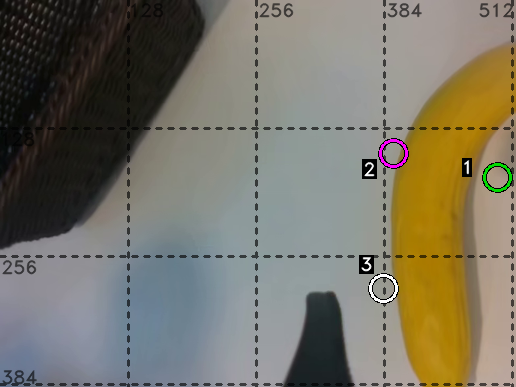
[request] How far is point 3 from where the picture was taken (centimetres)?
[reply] 25.1 centimeters
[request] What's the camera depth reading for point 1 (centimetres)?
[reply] 23.8 centimeters
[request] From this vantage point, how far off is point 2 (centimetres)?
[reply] 26.4 centimeters
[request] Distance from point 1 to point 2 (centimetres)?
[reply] 5.9 centimeters
